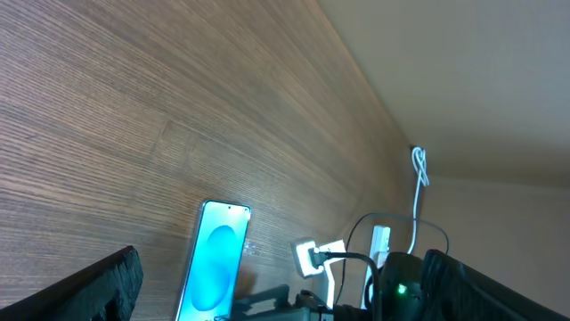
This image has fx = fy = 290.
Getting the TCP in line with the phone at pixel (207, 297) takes 0.085 meters to the left and 0.199 meters down.
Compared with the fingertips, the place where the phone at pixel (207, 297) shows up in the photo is lower.
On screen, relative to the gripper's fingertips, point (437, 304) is lower.
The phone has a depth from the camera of 0.313 meters.
